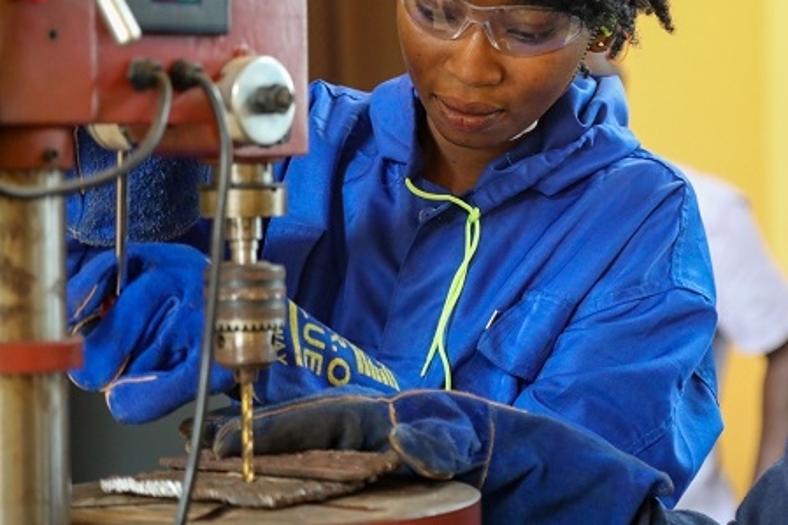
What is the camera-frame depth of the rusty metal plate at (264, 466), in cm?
137.4
